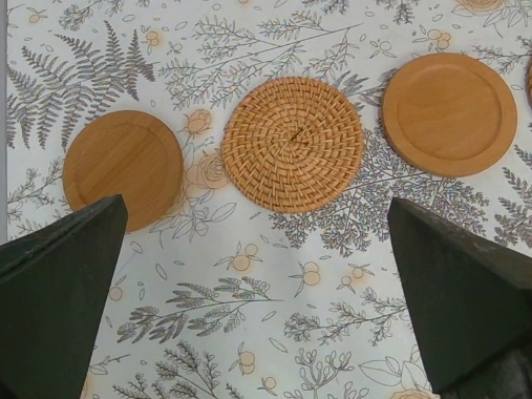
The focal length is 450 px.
Side offset from my fingertips to the tan coaster at (294, 133)?

right: 2.5 cm

Going 20 cm along the direction the fingers point: short of the tan coaster at (294, 133) still? Write 1 for yes and 0 for no.

0

